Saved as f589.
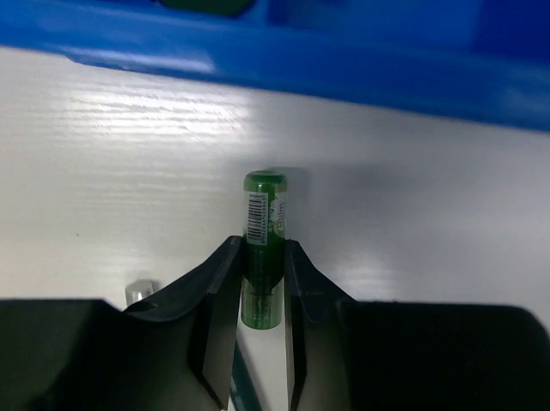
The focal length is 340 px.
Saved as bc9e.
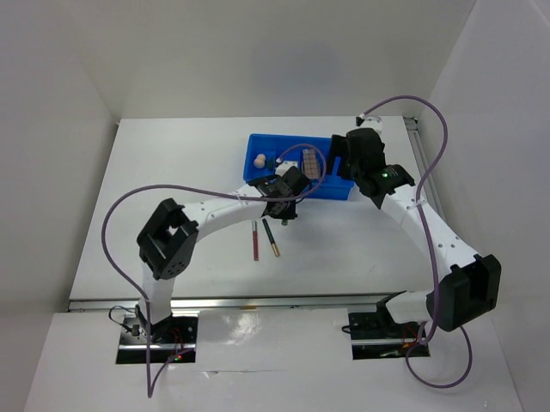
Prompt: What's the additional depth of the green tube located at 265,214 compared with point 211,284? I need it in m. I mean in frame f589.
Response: 0.040 m.

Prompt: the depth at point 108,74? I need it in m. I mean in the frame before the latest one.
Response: 0.145 m.

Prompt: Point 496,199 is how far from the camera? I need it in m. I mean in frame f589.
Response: 0.157 m.

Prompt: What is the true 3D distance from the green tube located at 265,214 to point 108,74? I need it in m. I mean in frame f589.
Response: 0.092 m.

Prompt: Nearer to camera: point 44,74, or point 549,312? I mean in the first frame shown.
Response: Point 44,74.

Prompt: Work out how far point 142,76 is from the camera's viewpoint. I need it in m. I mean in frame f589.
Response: 0.145 m.

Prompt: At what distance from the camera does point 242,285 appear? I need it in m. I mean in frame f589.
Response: 0.150 m.

